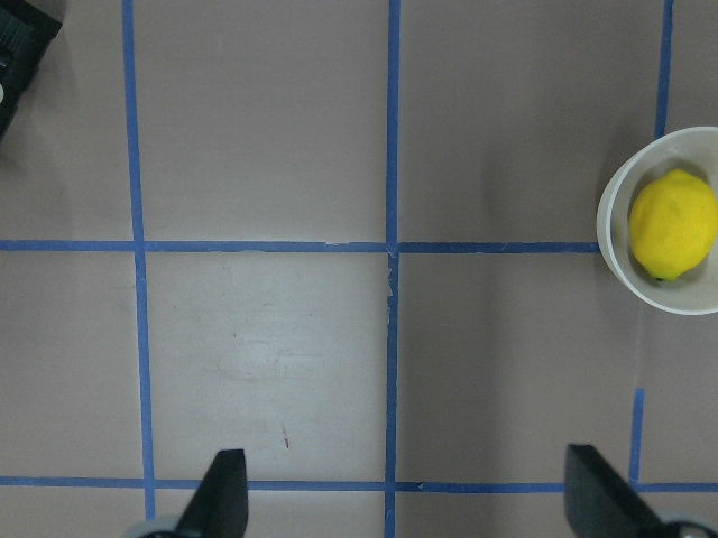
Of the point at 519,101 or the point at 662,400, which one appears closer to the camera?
the point at 519,101

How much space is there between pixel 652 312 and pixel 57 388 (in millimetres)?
579

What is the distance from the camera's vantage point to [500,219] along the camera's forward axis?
0.48 metres

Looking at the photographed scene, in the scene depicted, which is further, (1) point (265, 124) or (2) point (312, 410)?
(2) point (312, 410)

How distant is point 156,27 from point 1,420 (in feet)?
1.35

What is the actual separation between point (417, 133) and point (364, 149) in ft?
0.16

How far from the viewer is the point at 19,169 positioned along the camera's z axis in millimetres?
478

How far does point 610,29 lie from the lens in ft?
1.48

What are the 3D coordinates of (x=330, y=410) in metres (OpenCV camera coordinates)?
(-0.037, 0.140, 0.513)

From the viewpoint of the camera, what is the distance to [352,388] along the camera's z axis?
0.51 meters

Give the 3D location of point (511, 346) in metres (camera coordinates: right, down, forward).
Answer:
(0.136, 0.076, 0.501)

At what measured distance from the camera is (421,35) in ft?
1.49

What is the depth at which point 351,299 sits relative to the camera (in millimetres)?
495

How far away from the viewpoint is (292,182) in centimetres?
47.7

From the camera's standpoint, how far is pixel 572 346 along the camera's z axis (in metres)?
0.50

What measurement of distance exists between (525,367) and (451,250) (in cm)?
13.5

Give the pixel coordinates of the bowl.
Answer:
(613,240)
